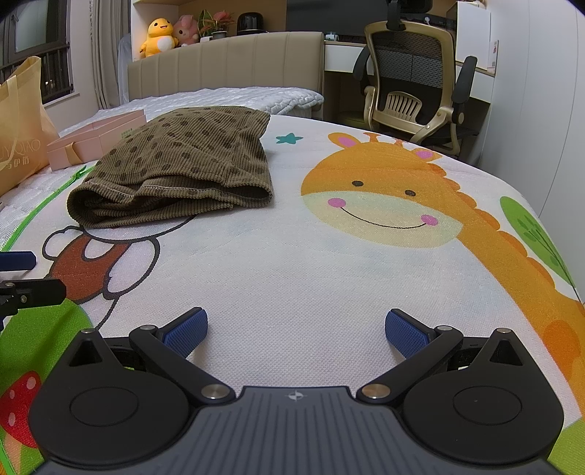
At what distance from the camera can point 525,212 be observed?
0.28m

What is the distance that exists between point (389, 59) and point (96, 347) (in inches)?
57.60

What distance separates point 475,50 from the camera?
955 mm

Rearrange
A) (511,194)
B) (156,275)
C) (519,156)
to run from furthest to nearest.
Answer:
1. (519,156)
2. (511,194)
3. (156,275)

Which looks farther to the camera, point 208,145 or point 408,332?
point 208,145

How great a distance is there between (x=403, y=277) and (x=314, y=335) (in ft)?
0.26

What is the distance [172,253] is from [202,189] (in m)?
0.07

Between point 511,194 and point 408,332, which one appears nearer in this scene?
point 408,332

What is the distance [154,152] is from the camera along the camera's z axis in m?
0.24

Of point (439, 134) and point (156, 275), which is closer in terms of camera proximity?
point (156, 275)

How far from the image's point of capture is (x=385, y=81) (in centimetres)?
110.4

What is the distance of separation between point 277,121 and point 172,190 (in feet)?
1.12

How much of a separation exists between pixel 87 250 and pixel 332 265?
0.22 meters

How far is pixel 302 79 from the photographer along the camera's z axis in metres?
1.22

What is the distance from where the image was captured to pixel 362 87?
3.872ft

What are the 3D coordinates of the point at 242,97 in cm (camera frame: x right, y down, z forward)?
(-22.3, -61.9, 97.5)

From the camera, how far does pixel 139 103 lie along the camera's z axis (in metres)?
1.25

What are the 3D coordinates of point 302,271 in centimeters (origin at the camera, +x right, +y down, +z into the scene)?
(0.4, 1.6, 18.9)

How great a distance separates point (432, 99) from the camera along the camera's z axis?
3.087 feet

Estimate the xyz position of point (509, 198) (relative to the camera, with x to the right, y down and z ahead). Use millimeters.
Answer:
(303, -72, 298)

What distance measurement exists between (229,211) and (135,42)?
2.19 metres

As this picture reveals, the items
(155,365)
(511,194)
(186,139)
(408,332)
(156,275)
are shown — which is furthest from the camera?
(511,194)

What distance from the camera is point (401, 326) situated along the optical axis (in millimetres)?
123
